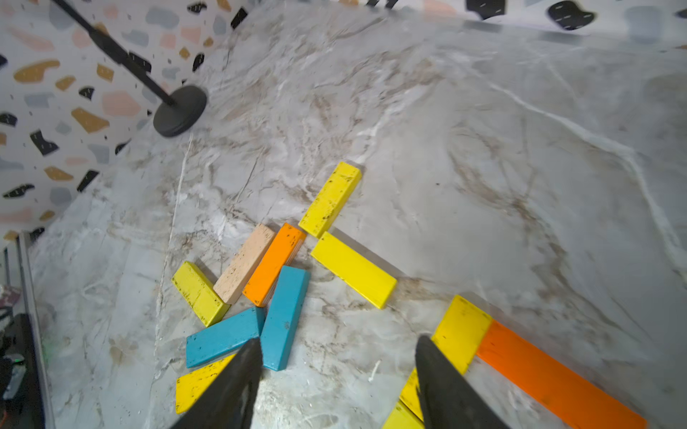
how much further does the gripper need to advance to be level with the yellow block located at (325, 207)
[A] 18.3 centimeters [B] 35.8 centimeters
A
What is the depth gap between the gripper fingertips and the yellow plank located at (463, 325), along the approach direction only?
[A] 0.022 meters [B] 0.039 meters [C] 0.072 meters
C
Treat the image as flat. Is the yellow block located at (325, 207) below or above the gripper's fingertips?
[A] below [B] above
B
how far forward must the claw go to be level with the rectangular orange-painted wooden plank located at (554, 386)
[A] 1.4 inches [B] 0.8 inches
A
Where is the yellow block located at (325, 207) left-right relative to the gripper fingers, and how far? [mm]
17 millimeters to the left
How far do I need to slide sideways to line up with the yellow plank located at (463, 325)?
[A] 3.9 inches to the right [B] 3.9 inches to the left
A
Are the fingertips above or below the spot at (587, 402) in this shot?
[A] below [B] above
B
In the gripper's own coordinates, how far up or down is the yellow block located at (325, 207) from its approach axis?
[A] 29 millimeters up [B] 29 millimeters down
B
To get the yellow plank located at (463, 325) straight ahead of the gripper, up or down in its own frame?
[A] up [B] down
B
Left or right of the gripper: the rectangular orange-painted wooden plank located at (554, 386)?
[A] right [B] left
A
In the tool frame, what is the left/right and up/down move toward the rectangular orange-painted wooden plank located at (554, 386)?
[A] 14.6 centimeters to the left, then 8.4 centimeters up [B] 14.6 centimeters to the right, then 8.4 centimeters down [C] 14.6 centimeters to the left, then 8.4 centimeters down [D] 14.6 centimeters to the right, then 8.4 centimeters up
B
